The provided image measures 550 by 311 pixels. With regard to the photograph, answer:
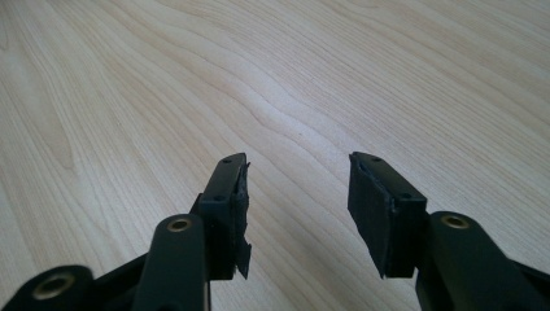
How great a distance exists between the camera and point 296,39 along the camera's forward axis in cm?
20.2

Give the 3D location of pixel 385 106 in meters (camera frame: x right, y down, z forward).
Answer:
(0.068, -0.030, 0.173)

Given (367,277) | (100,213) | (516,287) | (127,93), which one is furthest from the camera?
(127,93)

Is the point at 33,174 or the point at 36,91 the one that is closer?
the point at 33,174

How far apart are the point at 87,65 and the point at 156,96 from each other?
6.9 cm

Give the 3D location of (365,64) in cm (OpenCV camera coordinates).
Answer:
(6.0, -6.1, 18.8)

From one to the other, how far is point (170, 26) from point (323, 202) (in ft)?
0.594

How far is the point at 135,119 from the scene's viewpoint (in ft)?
0.608

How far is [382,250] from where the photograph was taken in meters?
0.076

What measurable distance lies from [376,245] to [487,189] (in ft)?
0.348

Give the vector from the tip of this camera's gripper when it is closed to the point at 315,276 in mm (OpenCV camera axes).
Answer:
(11, 52, 23)

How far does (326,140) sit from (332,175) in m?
0.022

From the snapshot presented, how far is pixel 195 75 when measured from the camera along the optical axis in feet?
0.645

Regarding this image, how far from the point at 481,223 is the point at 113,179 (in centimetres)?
20.3

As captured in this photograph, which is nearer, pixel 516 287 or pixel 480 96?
pixel 516 287

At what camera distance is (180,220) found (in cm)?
6.9

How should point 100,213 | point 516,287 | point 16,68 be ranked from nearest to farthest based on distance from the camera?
point 516,287 → point 100,213 → point 16,68

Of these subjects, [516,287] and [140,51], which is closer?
[516,287]

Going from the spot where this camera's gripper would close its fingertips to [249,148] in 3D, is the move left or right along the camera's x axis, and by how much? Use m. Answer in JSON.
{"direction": "left", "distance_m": 0.024}

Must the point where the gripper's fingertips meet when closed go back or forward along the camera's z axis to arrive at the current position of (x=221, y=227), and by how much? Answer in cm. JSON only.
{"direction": "back", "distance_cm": 4.1}

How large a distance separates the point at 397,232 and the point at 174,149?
0.139 m

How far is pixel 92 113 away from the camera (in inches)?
7.52

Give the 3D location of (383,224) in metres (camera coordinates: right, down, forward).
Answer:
(0.029, 0.019, 0.075)

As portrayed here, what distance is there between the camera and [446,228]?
0.065m

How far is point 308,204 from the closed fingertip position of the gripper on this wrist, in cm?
4.4

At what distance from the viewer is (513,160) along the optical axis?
152 mm

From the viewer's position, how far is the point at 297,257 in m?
0.140
